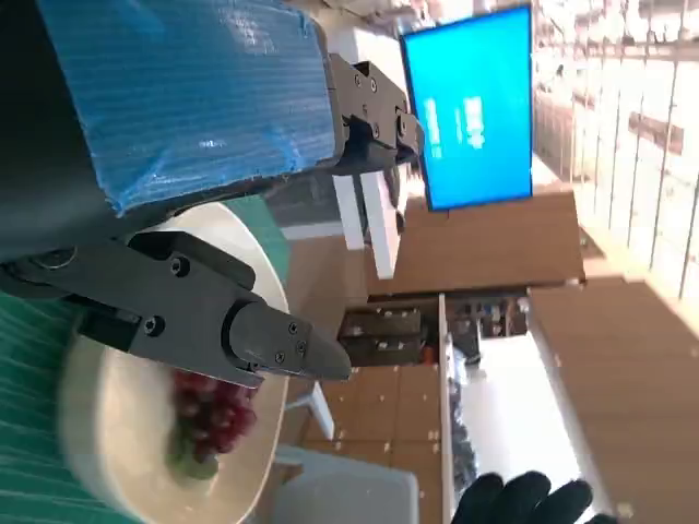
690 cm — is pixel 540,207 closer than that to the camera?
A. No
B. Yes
B
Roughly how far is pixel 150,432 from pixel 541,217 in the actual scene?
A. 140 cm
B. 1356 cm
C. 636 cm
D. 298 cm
D
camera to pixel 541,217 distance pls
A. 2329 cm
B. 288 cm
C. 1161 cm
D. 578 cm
B
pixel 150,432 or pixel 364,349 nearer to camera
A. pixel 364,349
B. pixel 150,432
B
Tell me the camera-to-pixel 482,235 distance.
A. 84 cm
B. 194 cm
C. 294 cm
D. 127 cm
C
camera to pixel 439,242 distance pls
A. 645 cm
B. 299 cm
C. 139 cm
B
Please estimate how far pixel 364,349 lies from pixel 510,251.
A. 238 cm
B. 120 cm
B
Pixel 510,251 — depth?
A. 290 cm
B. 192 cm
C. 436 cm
A
